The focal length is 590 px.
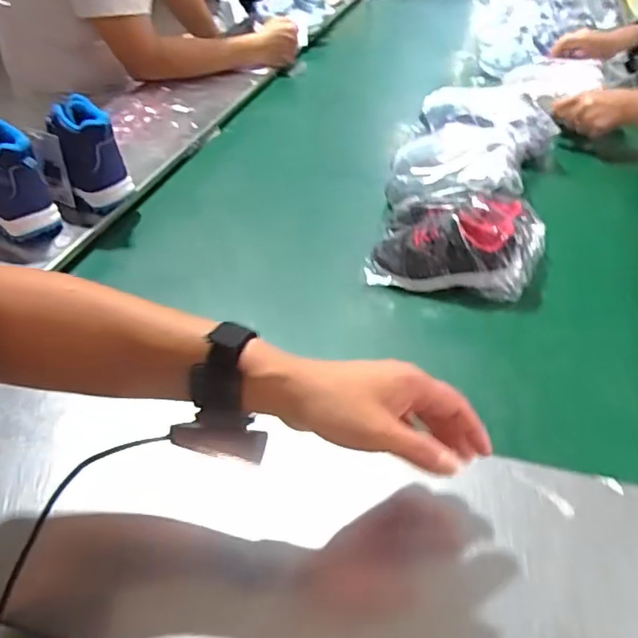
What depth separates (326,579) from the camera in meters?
0.557

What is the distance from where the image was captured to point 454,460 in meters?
0.396

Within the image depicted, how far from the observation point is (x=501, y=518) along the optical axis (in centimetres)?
48.2

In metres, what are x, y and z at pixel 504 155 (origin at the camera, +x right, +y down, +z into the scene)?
(0.257, -0.227, 0.820)

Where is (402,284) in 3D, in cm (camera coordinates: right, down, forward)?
(10.5, -4.4, 74.9)

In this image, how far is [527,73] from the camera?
3.780 feet

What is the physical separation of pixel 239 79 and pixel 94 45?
31.0 cm

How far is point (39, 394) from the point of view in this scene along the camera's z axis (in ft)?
1.920

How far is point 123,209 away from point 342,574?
1.996 feet

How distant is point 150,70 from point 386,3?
3.561ft

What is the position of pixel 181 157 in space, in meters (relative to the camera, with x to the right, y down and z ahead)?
(-0.239, -0.281, 1.033)

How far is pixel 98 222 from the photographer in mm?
863

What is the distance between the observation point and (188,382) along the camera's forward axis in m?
0.412

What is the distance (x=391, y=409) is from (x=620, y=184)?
2.809 feet

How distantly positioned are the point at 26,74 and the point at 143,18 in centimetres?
30.6

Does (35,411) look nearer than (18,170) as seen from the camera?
Yes

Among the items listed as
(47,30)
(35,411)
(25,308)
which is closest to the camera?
(25,308)

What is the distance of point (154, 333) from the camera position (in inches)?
15.71

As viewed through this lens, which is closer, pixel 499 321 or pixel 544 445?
pixel 544 445

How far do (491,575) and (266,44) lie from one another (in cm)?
122.0

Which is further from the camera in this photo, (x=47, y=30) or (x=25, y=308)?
(x=47, y=30)

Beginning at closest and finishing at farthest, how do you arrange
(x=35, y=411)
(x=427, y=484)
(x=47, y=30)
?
(x=427, y=484)
(x=35, y=411)
(x=47, y=30)

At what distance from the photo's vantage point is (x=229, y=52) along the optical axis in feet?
4.275
